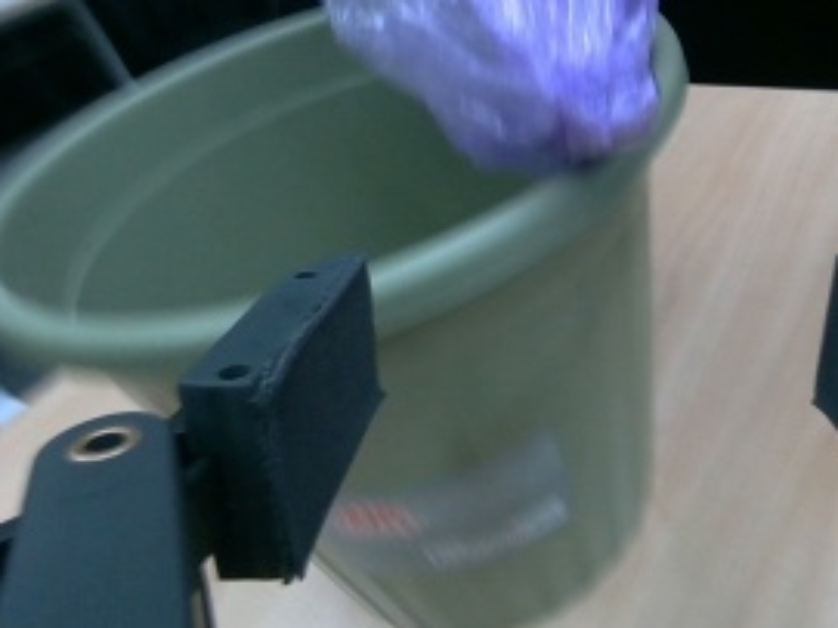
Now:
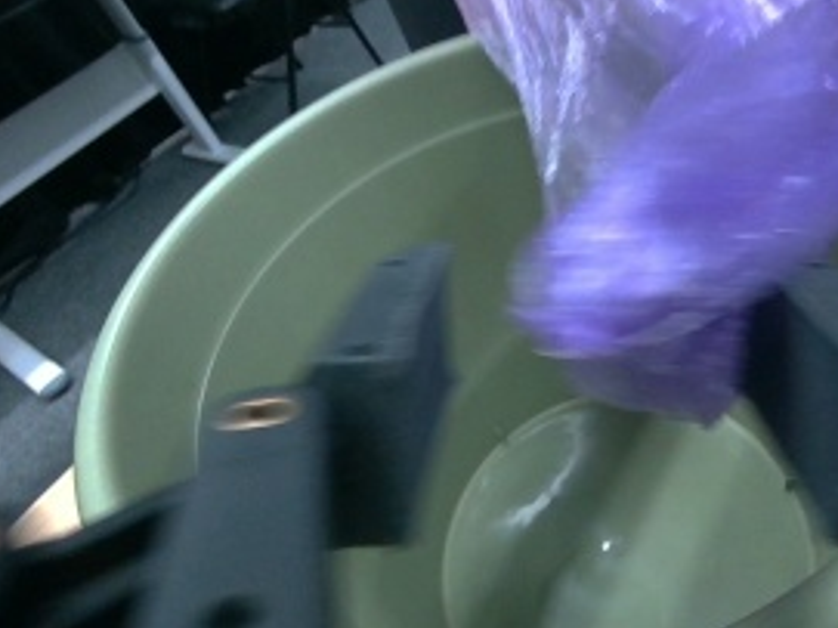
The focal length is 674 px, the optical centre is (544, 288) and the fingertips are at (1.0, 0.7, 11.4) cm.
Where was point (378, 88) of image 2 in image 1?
[243, 57]
